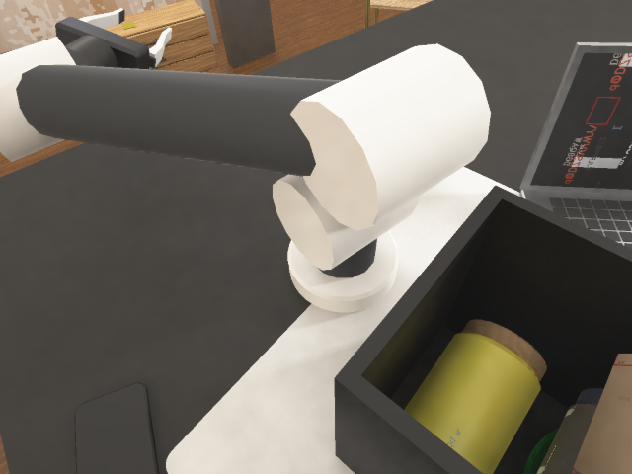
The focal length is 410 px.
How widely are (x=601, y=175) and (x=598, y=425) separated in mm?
435

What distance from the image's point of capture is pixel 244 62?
7.985ft

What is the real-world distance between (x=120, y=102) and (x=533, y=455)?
47.9cm

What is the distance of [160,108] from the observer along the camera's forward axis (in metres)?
0.368

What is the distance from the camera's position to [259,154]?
0.345 metres

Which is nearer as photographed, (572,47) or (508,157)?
(508,157)

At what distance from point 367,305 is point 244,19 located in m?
2.227

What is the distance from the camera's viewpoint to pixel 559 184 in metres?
0.592

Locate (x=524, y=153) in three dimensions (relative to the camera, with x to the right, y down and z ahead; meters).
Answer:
(0.339, -0.136, 0.671)

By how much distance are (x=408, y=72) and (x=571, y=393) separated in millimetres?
348

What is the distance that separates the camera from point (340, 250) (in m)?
0.399

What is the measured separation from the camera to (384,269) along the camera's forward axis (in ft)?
1.645

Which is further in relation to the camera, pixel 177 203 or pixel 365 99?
pixel 177 203

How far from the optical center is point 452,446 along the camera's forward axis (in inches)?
12.00

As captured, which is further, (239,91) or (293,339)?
(293,339)

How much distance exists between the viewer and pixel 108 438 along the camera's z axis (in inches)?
16.54

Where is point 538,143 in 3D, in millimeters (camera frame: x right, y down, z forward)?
(300, -126, 557)

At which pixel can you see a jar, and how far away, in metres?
(480, 392), 0.320 metres
